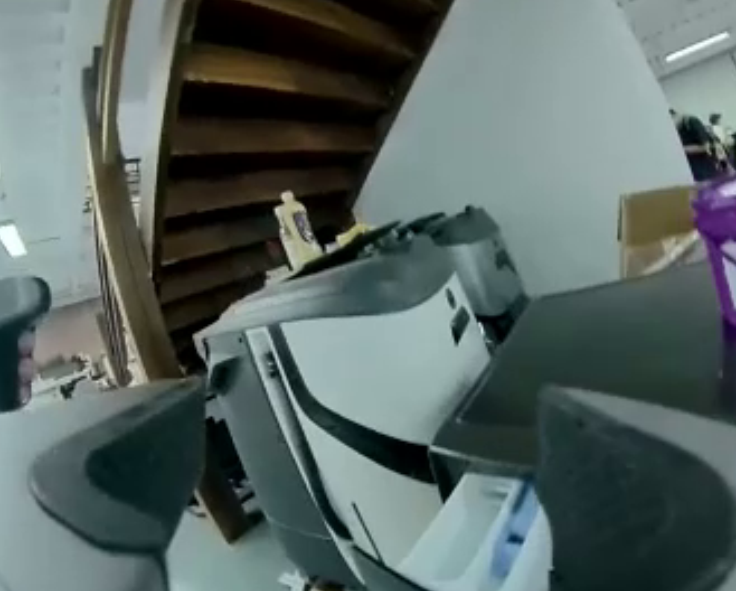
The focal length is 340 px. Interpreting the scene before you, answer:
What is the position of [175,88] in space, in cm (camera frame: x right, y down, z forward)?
(-60.6, -61.3, 83.2)

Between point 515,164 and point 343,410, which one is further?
point 515,164

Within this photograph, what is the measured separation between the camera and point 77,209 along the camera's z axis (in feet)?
9.659

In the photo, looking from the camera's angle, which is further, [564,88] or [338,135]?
[338,135]

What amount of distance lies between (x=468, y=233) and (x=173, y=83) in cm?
115.5

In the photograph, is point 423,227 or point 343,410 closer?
point 343,410

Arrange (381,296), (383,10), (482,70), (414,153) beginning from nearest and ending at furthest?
(381,296)
(383,10)
(482,70)
(414,153)

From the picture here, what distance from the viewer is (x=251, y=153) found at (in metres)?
1.278

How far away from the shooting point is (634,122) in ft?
3.631

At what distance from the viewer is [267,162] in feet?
4.890

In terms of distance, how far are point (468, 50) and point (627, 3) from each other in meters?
2.799

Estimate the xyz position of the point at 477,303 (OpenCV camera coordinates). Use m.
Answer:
(0.418, 0.037, 1.268)

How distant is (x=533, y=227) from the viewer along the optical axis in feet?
4.981

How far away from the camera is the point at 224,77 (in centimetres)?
92.8

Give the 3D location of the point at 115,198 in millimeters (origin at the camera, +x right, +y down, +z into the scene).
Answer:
(-1151, -394, 1279)

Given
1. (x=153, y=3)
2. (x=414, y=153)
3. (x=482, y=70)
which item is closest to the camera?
(x=153, y=3)

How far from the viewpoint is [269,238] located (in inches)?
70.00

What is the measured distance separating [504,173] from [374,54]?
85.1cm

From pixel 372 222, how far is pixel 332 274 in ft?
4.559

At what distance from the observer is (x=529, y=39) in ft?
3.877

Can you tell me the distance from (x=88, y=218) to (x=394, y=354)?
4358 mm

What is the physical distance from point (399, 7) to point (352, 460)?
5.657 feet

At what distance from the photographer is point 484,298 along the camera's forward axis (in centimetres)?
125.6
